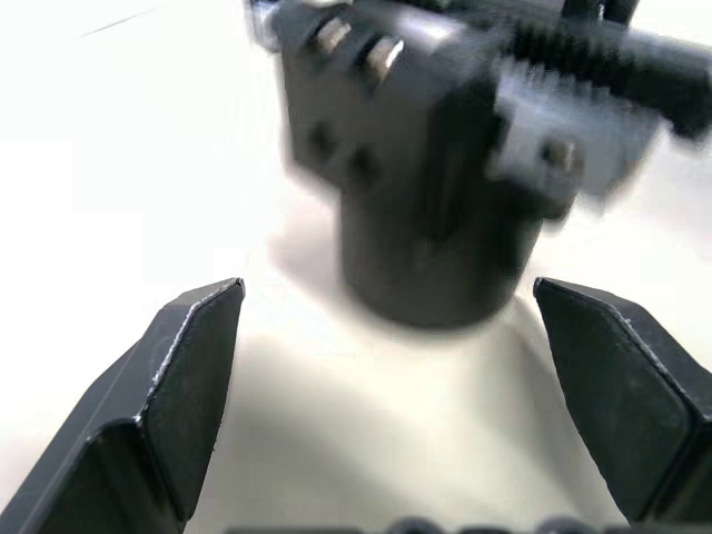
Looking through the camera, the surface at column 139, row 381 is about 2.4 inches away.
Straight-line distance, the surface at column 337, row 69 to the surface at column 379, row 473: 2.9 inches.
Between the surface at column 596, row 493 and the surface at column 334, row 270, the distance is 3.0 inches.
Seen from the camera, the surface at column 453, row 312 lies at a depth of 4.0 inches.
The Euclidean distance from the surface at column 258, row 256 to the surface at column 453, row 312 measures 2.2 inches.
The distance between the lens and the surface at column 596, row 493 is 3.2 inches.
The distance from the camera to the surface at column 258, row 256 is 4.9 inches.
